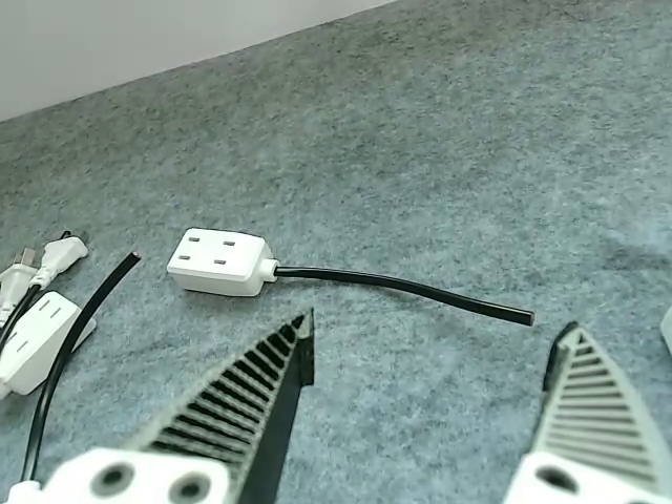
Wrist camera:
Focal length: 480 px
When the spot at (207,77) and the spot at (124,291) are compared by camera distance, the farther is the spot at (207,77).
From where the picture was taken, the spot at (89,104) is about 419 mm away.
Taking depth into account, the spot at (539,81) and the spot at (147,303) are 260 mm apart.
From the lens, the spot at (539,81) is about 286 mm away.
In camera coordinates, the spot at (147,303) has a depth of 257 mm.
